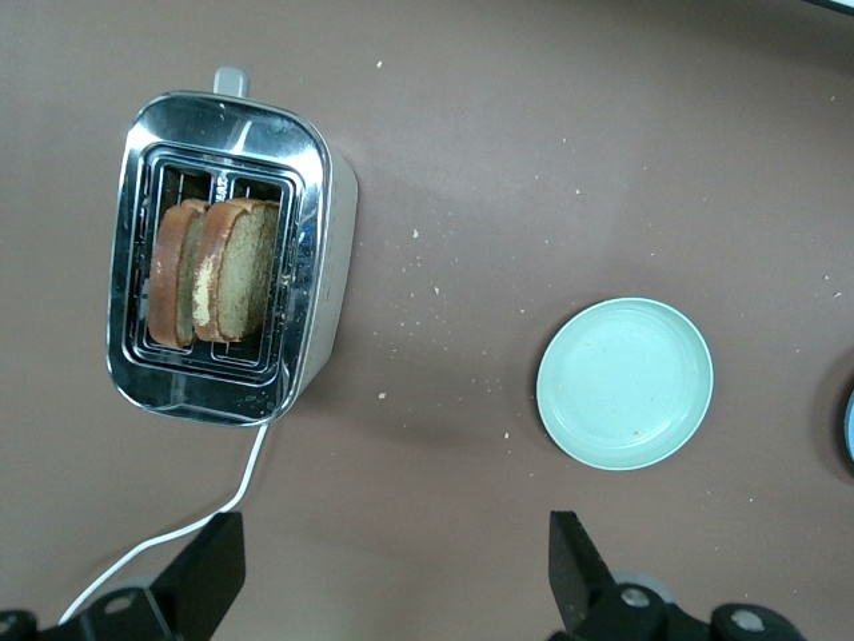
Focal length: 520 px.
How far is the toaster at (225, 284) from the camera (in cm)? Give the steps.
True size ~ 24.2 cm
Edges: (208, 421), (250, 100)
Size in pixels = sqrt((250 - 208)**2 + (421 - 100)**2) = 324 px
Distance = focal length * true size / size in pixels = 520 * 24.2 / 324 = 38.8 cm
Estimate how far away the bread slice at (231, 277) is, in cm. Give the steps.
True size ~ 10.3 cm
Edges: (224, 341), (242, 198)
Size in pixels = sqrt((242 - 224)**2 + (341 - 198)**2) = 144 px
Distance = focal length * true size / size in pixels = 520 * 10.3 / 144 = 37.2 cm
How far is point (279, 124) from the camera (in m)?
0.368
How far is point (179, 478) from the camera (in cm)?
59.9
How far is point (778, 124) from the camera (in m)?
0.551
